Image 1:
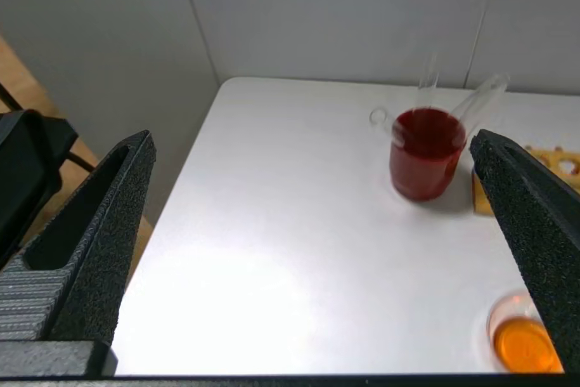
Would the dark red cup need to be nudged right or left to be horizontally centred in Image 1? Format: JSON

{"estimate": "left"}

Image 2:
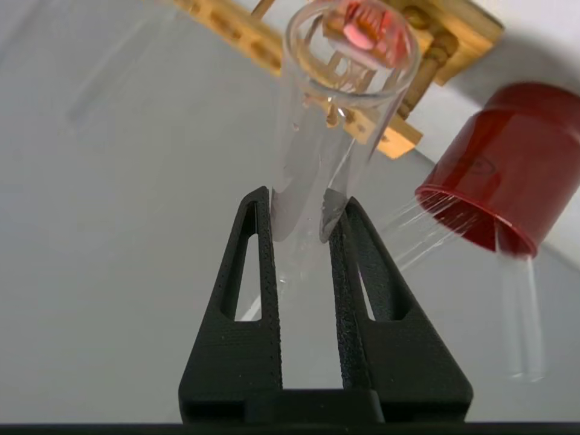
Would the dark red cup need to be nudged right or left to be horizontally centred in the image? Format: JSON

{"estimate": "left"}

